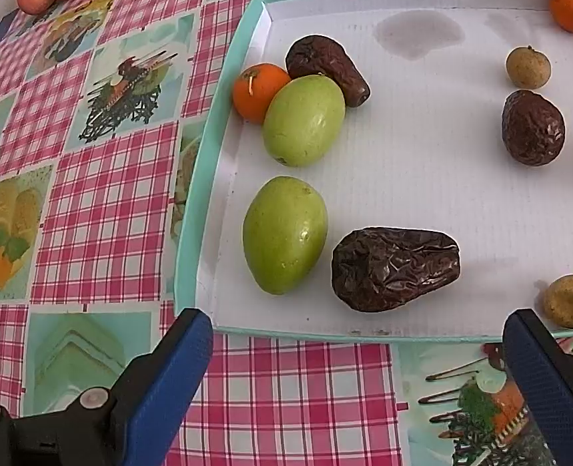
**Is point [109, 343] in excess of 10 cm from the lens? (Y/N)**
Y

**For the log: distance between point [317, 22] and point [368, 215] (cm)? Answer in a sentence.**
In the real scene, point [317, 22] and point [368, 215] are separated by 15.5 cm, point to point.

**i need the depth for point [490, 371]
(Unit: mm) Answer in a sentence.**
In camera coordinates, point [490, 371] has a depth of 157 mm.

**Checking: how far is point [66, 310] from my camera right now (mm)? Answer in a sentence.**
The camera is separated from point [66, 310] by 240 mm.

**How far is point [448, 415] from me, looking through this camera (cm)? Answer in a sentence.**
Point [448, 415] is at a depth of 15.5 cm.

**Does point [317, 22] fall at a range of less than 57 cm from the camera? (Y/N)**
Y

